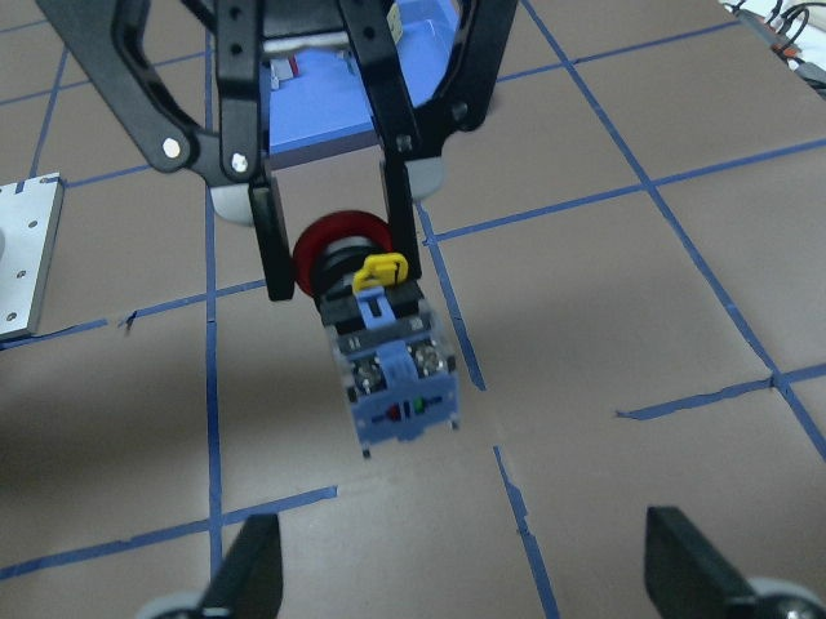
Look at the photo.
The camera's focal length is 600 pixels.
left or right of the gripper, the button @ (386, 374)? left
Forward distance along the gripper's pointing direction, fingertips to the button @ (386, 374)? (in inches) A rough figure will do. Approximately 1 in.
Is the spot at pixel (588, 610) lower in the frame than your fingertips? Yes.
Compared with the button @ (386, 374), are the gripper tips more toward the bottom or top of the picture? Bottom.
